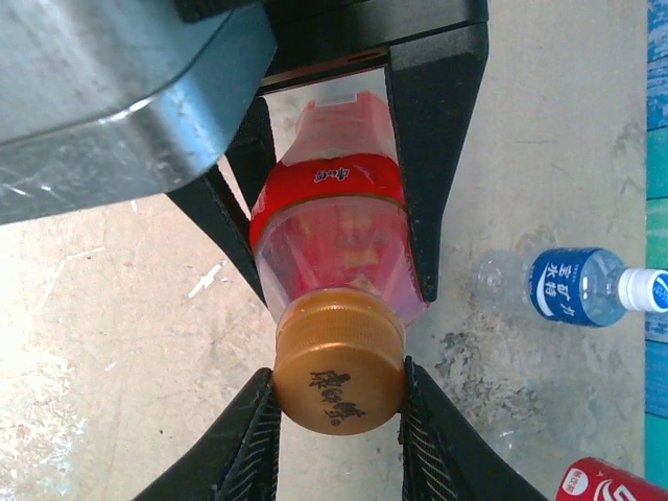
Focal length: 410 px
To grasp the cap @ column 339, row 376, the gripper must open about three centimetres.
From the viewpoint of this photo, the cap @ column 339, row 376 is nine centimetres away.
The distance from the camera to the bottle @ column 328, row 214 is eleven centimetres.
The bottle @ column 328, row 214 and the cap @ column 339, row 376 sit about five centimetres from each other.
